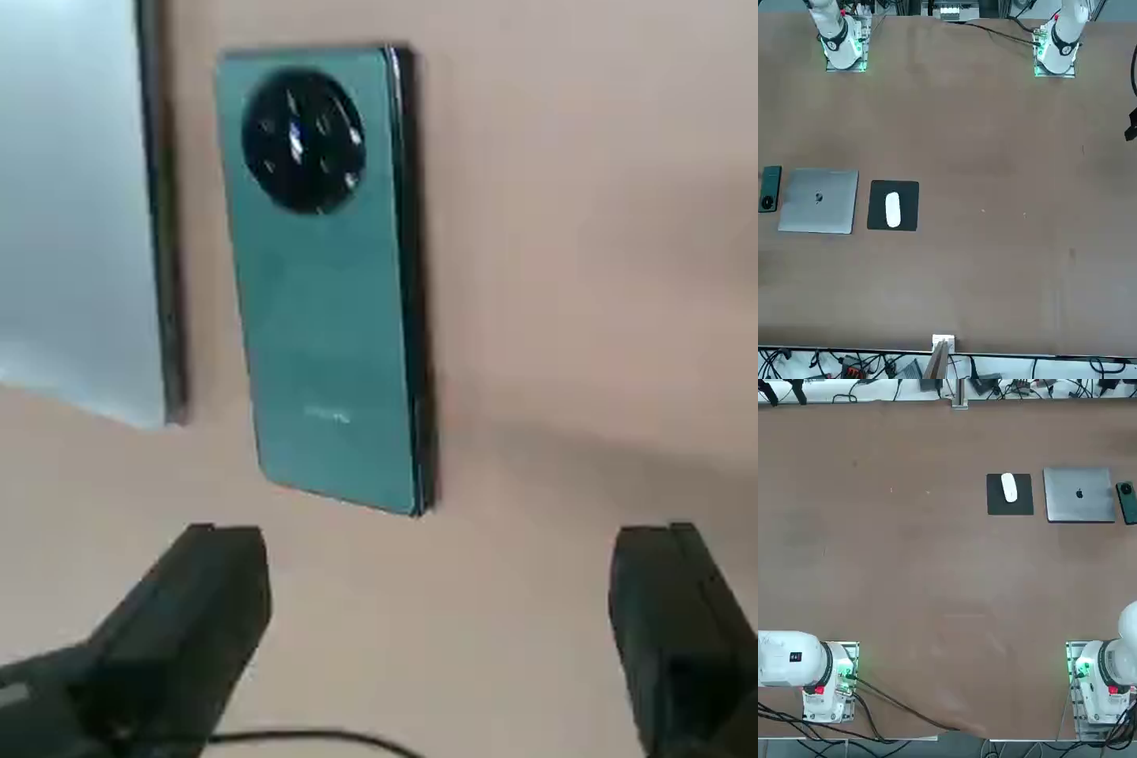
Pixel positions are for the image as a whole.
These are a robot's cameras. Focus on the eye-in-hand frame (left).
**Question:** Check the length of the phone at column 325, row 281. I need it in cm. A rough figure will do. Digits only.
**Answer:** 15

